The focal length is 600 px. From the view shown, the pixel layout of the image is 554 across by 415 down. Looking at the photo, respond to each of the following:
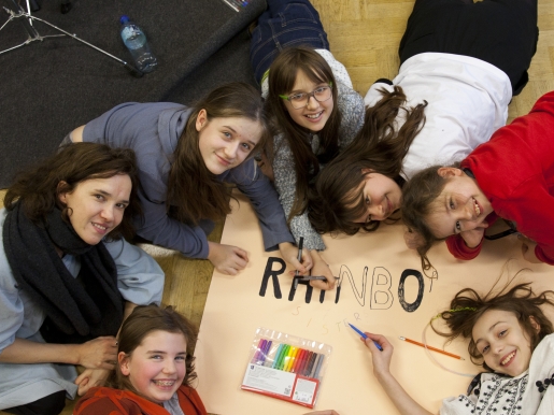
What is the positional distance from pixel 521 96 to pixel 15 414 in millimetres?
1943

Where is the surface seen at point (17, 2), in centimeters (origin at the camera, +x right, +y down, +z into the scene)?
(-106, -84, 253)

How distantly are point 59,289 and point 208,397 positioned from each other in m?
0.50

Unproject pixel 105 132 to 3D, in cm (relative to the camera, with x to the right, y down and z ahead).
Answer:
(-48, -21, 172)

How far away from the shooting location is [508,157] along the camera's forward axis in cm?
141

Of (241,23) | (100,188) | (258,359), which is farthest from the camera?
(241,23)

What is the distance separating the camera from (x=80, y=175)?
144 cm

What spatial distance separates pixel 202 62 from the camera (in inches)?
90.0

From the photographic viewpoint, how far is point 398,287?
1772 millimetres

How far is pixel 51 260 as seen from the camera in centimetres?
152

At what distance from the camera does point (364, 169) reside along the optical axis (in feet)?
5.24

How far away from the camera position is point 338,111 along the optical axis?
66.5 inches

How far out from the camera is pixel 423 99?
173cm

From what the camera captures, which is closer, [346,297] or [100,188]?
[100,188]

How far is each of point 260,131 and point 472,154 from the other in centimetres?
54

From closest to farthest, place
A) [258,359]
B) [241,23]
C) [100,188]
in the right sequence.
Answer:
[100,188], [258,359], [241,23]

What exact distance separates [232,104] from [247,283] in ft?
1.97

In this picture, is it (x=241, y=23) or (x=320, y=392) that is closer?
(x=320, y=392)

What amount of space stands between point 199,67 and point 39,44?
0.69 metres

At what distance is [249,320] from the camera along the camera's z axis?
178 cm

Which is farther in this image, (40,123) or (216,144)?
(40,123)

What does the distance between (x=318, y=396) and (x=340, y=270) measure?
0.38 meters

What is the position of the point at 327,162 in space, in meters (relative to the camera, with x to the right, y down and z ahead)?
(0.16, -0.14, 1.86)
